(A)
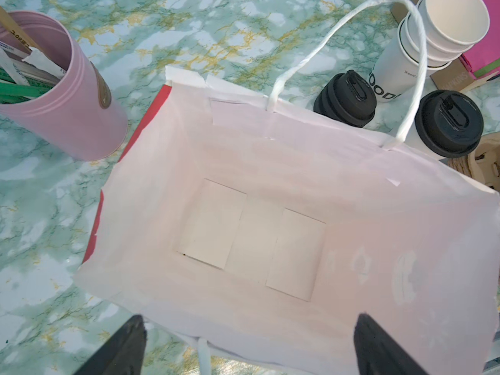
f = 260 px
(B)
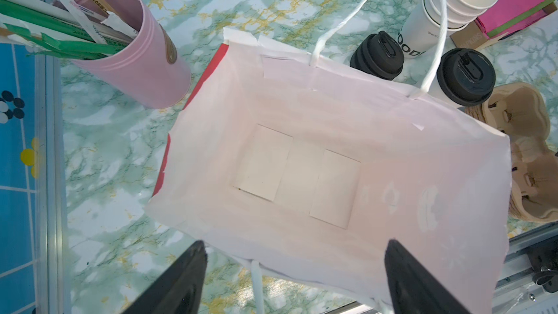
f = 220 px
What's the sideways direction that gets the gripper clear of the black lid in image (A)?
left
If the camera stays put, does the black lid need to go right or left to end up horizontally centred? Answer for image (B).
left
